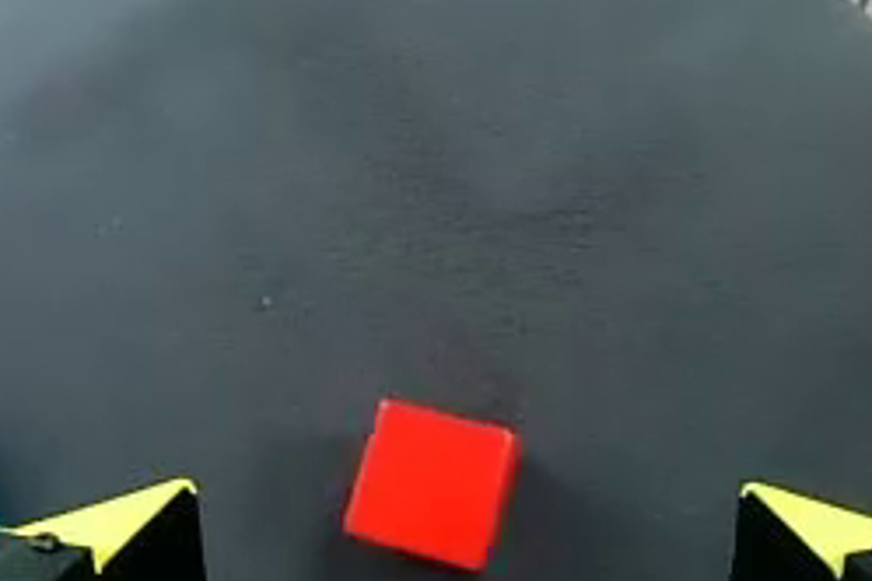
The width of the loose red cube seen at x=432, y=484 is 32 mm.
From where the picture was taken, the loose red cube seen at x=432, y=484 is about 151 mm away.
